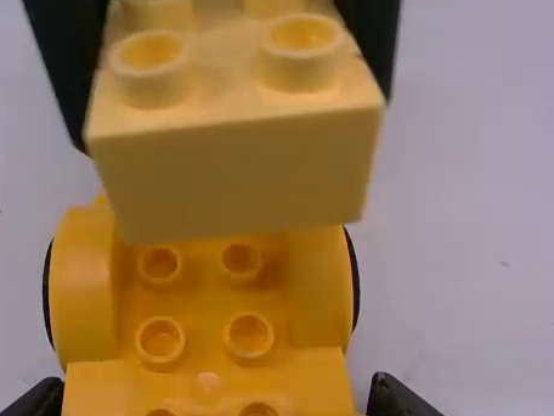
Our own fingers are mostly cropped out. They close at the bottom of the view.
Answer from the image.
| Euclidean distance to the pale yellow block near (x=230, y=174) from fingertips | 5.7 cm |
